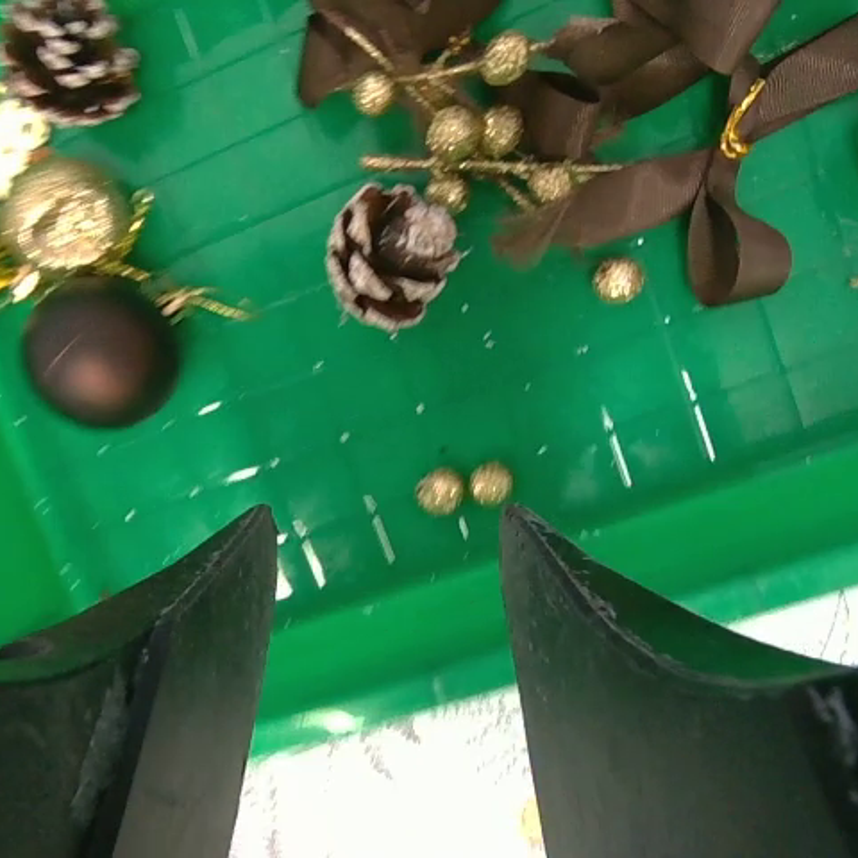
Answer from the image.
Prompt: From the camera's view, does putting your hand on the left side of the brown faceted ball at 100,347 and pushing move the brown faceted ball toward the brown pine cone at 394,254?
1. no 2. yes
Response: 2

Prompt: If you ran np.flipud on the photo, which side would the green tray at 751,456 appear on, right or left?
1. left 2. right
Response: 2

Prompt: Turn the photo upside down with a half-turn. Is the brown faceted ball then to the right or left of the brown pine cone?
1. left 2. right
Response: 2

